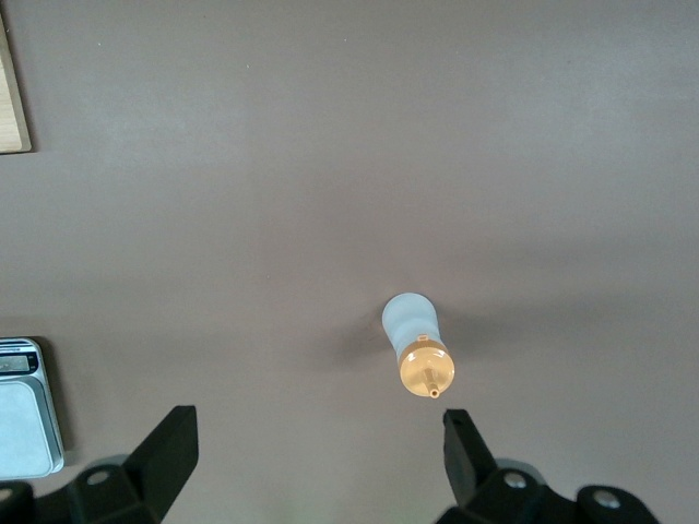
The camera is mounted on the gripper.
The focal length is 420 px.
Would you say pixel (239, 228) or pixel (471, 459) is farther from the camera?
Pixel (239, 228)
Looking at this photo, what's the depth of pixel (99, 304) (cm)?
56.4 cm
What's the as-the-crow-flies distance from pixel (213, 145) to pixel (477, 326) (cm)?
41.2 cm
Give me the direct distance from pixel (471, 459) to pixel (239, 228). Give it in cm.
46.9 cm
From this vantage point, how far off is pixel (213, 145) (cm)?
51.7 cm
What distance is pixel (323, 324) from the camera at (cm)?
56.7 cm
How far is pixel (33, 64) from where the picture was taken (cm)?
49.9 cm
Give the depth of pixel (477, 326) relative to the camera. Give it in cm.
56.5 cm
